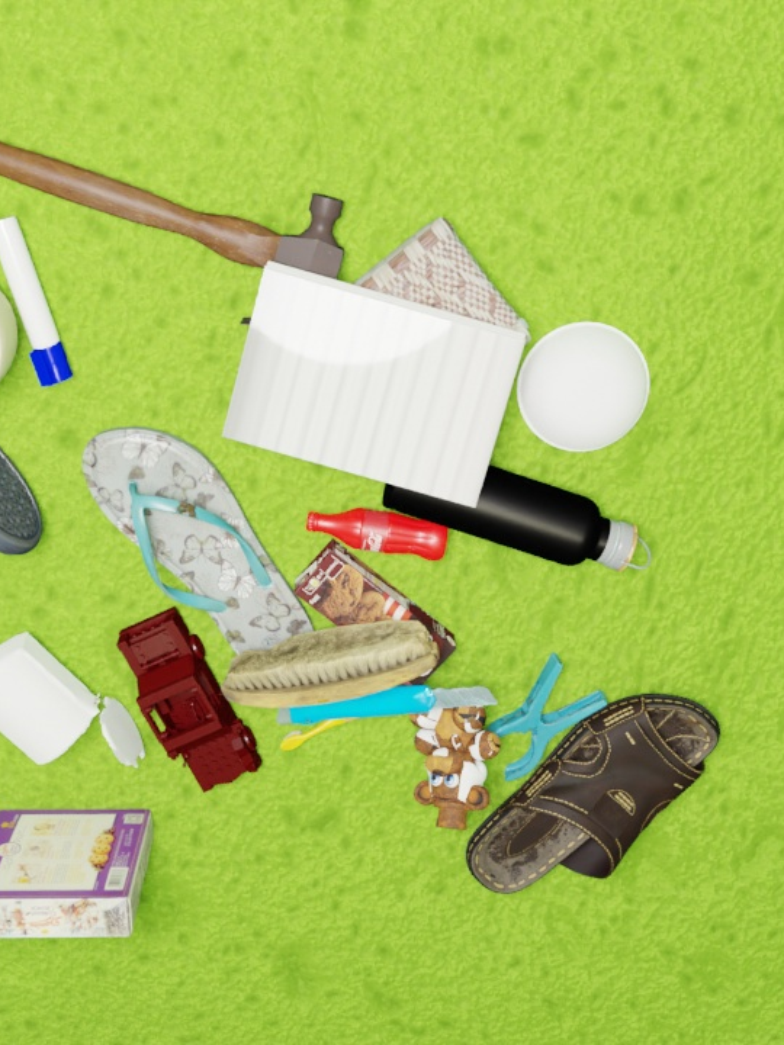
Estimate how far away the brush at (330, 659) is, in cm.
112.8
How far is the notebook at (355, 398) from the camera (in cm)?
104.9
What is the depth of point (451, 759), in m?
1.15
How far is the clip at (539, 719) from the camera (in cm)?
120.5
